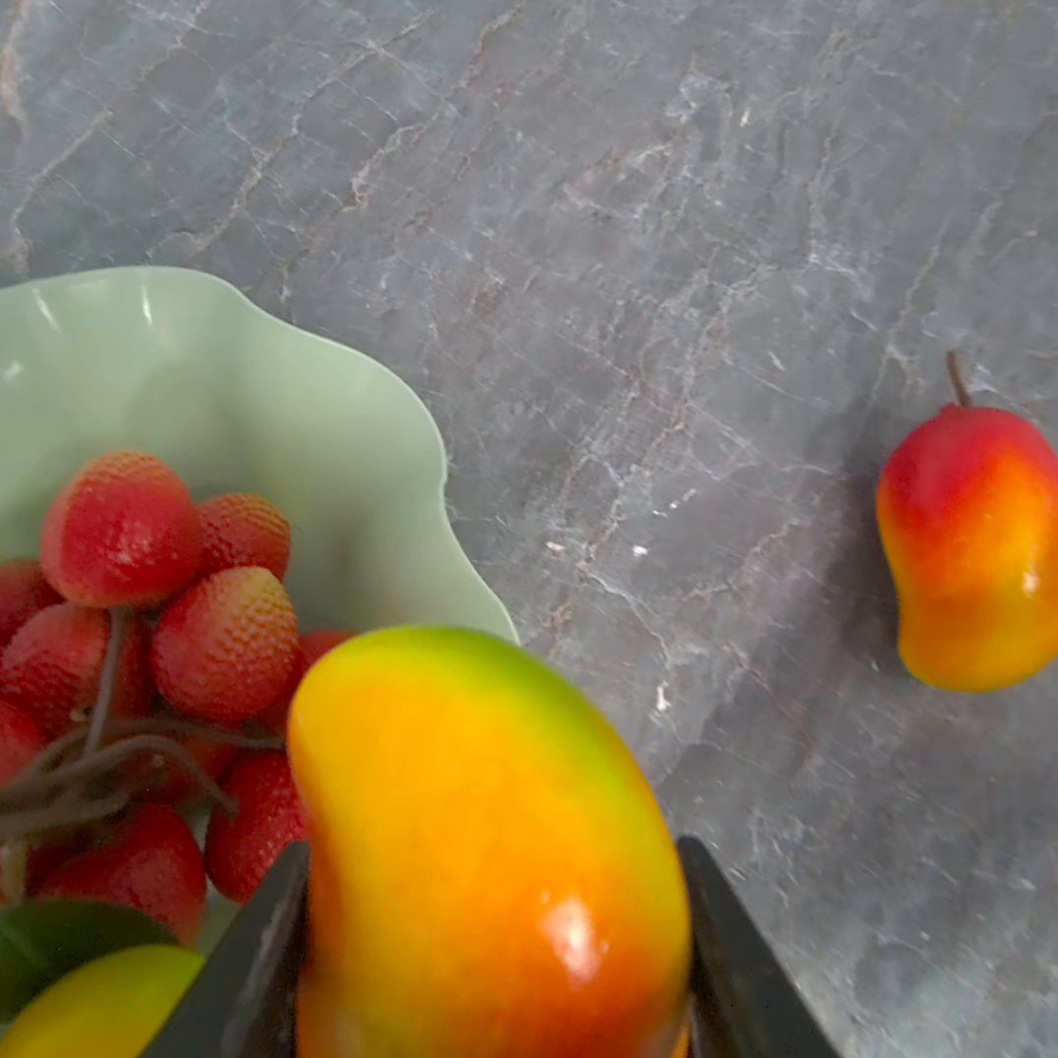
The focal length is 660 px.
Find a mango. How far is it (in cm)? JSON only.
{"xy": [494, 968], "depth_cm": 6.4}
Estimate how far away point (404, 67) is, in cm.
27.5
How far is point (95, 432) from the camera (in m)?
0.211
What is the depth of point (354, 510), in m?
0.212
